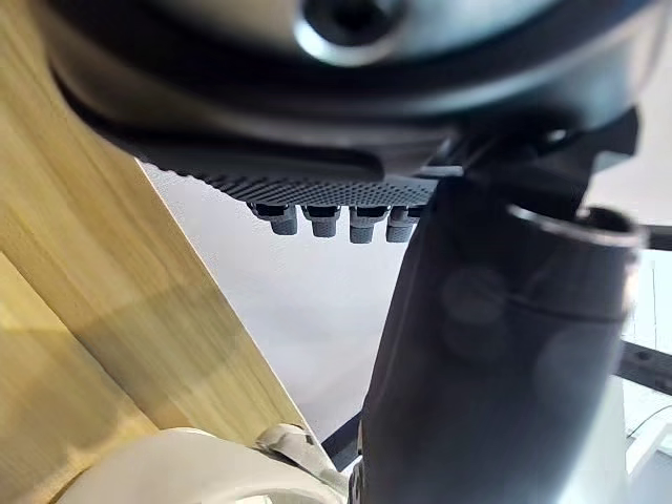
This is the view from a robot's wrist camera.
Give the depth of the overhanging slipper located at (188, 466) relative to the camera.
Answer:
It's roughly 8.2 cm from the lens.
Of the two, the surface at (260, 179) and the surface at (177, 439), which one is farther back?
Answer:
The surface at (177, 439) sits farther back.
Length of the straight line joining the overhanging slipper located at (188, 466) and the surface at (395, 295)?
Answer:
About 7.1 cm.
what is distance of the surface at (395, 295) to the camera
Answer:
About 6.5 cm from the camera.
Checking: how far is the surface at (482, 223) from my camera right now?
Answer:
5.0 cm or so.
